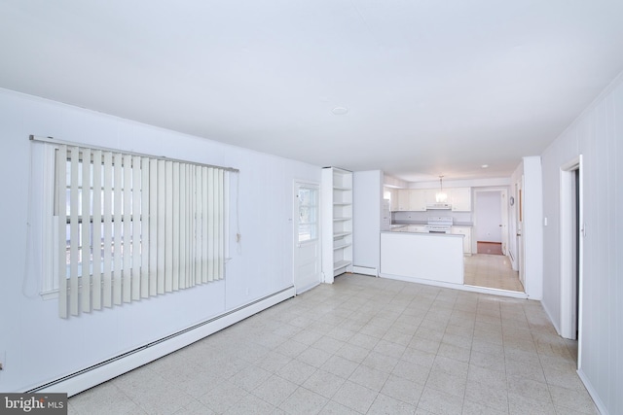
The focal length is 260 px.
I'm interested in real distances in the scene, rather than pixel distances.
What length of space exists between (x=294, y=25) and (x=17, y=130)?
2.26 meters

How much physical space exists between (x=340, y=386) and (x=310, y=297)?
2323 millimetres

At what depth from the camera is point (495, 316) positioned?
371cm

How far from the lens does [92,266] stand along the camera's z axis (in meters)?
2.27

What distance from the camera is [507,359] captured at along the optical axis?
2.65 metres

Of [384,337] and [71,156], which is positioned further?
[384,337]

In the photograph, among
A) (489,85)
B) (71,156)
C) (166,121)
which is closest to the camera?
(489,85)

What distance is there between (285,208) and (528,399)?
3643 mm

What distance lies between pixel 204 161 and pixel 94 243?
56.8 inches

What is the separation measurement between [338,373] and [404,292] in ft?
9.22

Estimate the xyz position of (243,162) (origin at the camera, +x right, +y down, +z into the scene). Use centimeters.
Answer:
(-99, -65, 377)

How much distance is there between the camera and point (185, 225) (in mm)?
2967

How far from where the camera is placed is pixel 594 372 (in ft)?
6.75

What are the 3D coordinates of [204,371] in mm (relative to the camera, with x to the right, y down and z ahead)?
(-1023, 1579, 2482)

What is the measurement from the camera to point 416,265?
5469mm

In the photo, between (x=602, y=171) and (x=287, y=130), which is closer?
(x=602, y=171)

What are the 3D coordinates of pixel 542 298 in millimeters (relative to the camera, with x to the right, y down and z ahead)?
(3698, 1464, 4137)

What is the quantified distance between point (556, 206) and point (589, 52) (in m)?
2.54

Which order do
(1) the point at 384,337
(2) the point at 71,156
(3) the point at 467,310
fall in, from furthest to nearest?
1. (3) the point at 467,310
2. (1) the point at 384,337
3. (2) the point at 71,156

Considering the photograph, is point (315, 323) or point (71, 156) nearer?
point (71, 156)

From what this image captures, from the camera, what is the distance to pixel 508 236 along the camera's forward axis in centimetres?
767

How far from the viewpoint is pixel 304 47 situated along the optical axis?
1.42 m

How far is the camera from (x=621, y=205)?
5.53ft
